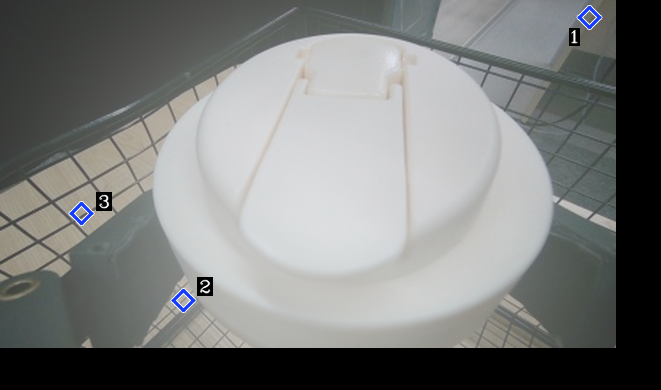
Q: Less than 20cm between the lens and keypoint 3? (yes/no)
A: No.
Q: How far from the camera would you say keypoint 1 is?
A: 106.2cm.
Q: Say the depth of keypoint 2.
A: 21.7cm.
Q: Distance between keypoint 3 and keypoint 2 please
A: 14.5cm.
